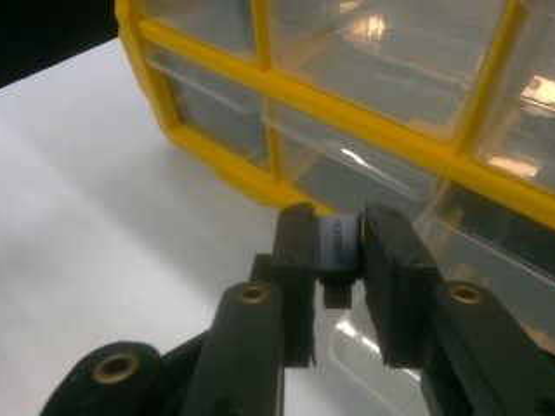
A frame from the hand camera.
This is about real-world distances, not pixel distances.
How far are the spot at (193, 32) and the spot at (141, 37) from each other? A string stretched from the spot at (193, 32) to the spot at (141, 37) would measure 2.3 inches.
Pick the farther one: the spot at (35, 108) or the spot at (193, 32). In this photo, of the spot at (35, 108) and the spot at (193, 32), the more distant one is the spot at (35, 108).
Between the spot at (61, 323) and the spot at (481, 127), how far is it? The estimated distance from the spot at (61, 323) to the spot at (481, 127) is 11.0 inches.
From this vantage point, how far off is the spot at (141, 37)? As far as I can tell, the spot at (141, 37) is 11.2 inches from the camera.
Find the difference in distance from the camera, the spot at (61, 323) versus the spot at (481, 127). The depth of the spot at (61, 323) exceeds that of the spot at (481, 127) by 4.4 inches.
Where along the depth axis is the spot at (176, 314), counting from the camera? The photo places the spot at (176, 314) at a depth of 10.3 inches.
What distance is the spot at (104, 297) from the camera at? The spot at (104, 297) appears at a camera distance of 10.8 inches.
